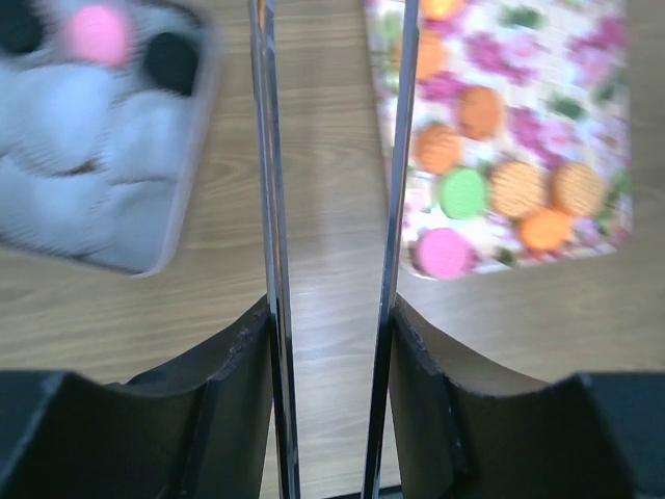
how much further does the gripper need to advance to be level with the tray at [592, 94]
~25.2 cm.

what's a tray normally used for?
holding or carrying things

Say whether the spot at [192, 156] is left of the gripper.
Yes.

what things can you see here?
a floral tray or mat, colorful round pieces, a grey tray, a wooden surface, gripper fingers

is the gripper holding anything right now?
no, nothing

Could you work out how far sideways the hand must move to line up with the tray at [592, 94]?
Right 23.0 cm.

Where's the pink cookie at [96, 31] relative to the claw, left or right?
Left.

